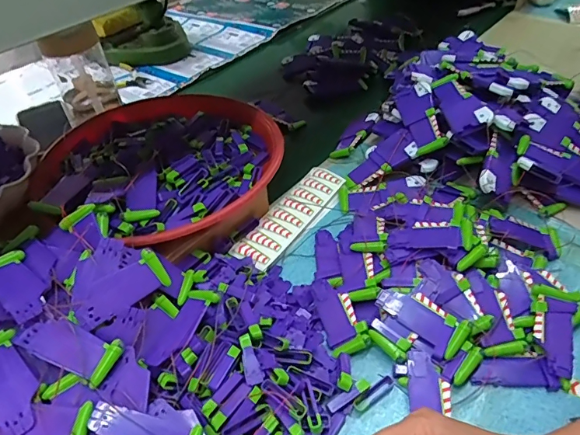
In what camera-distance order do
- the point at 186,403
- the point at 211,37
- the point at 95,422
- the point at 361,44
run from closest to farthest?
1. the point at 95,422
2. the point at 186,403
3. the point at 361,44
4. the point at 211,37

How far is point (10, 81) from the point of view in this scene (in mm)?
990

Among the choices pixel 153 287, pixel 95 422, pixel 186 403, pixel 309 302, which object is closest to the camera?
pixel 95 422

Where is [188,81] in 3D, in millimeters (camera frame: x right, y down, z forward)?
(-216, -291, 935)

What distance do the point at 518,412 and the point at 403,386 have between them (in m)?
0.103

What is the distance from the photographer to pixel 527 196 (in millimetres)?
577

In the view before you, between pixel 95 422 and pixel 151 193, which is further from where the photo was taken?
pixel 151 193

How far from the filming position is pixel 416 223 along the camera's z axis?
514 millimetres

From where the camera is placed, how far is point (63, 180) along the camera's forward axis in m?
0.541

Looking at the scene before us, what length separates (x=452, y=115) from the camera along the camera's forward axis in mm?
594

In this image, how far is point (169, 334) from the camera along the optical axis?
0.435 m

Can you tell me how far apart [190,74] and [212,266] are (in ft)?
1.960

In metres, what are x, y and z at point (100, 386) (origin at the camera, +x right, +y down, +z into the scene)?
(-0.163, 0.145, 0.377)

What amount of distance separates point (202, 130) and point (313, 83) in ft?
1.046

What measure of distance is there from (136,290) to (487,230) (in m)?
0.396

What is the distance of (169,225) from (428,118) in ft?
1.268

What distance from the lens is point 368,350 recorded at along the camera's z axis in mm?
454

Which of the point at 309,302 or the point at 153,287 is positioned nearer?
the point at 153,287

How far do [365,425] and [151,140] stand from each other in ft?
1.440

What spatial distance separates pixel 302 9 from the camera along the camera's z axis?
1189 millimetres

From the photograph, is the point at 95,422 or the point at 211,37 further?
the point at 211,37

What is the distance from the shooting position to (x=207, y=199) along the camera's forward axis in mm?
510

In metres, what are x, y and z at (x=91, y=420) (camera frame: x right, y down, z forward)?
(-0.159, 0.163, 0.351)
